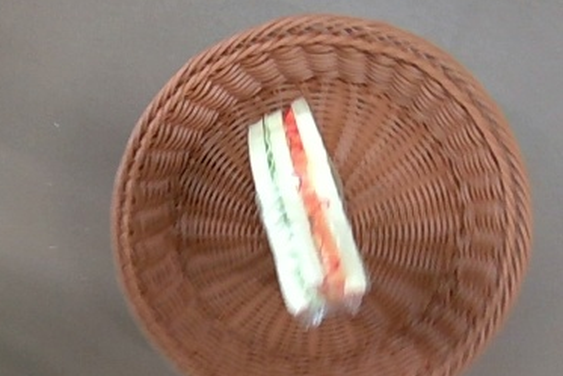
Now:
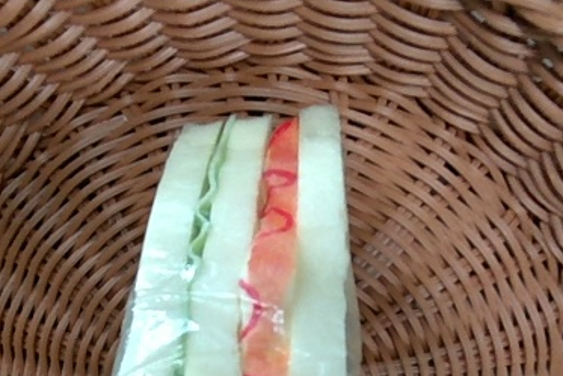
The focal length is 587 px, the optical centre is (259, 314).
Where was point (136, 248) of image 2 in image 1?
[242, 184]
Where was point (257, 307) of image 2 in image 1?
[299, 178]
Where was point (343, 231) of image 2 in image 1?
[320, 143]
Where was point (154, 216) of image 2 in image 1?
[253, 163]
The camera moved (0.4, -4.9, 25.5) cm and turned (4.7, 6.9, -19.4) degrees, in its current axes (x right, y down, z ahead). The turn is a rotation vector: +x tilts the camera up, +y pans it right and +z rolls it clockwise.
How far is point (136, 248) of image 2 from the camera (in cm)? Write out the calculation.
Match in image 1: (242, 184)
Lens distortion: small
Without the rotation = (242, 184) rotated by (-4.7, -6.9, 19.4) degrees = (209, 222)
Parallax in x = 209 - 136 = 73 px
Pixels from centre = 209 - 259 = -50 px
Depth = (focal length * move right - pixels from centre * move ahead) / parallax = (587 * 0.4 - (-50) * 25.5) / 73 = (234.8 - (-1275)) / 73 = 1509.8 / 73 = 20.7 cm
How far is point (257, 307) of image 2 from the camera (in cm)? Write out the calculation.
Match in image 1: (299, 178)
Lens distortion: small
Without the rotation = (299, 178) rotated by (-4.7, -6.9, 19.4) degrees = (264, 236)
Parallax in y = 236 - 307 = -71 px
Pixels from centre = 236 - 314 = -78 px
Depth = (focal length * move down - pixels from centre * move ahead) / parallax = (587 * (-4.9) - (-78) * 25.5) / (-71) = (-2876.3 - (-1989)) / (-71) = -887.3 / (-71) = 12.5 cm
